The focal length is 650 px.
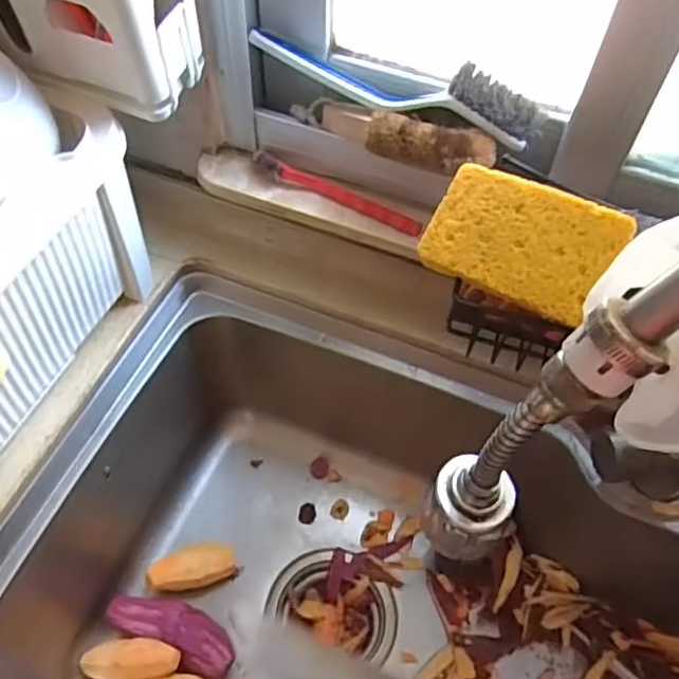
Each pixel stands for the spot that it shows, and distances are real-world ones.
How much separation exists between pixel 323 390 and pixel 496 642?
1.381 feet

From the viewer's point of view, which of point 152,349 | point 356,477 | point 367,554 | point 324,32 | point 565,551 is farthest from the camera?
point 356,477

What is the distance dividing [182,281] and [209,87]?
0.189m

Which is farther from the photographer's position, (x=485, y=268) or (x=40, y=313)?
(x=40, y=313)

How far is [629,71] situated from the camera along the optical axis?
42.4 cm

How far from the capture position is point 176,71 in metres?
0.491

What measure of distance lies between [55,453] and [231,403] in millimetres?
256

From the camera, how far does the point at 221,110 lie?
0.582 m

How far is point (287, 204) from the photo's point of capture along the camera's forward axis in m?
0.582

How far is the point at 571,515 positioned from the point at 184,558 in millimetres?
475

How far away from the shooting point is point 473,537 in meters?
0.346

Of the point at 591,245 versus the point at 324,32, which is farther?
the point at 324,32

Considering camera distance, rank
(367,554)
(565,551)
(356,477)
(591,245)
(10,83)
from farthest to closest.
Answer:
1. (356,477)
2. (565,551)
3. (367,554)
4. (10,83)
5. (591,245)

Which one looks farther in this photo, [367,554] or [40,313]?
[367,554]

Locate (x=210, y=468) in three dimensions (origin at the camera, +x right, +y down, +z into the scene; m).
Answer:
(-0.153, 0.153, 0.766)

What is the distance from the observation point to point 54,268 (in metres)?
0.471

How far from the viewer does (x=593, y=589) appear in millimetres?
777

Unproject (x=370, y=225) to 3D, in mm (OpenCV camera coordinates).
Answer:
(27, -100, 568)

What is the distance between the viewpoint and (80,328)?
54.7 centimetres

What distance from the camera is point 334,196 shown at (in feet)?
1.907

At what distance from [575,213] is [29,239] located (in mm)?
351

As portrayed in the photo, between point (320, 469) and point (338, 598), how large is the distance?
0.149 metres

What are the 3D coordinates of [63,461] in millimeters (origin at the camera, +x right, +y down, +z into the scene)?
(-236, 105, 553)
